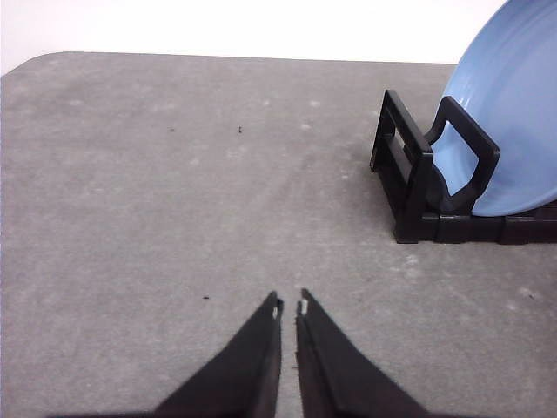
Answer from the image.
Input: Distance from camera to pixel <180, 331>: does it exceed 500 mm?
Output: No
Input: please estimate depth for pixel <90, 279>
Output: 26.8 cm
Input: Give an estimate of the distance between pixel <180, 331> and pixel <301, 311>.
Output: 15.3 cm
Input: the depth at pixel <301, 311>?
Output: 10.8 cm
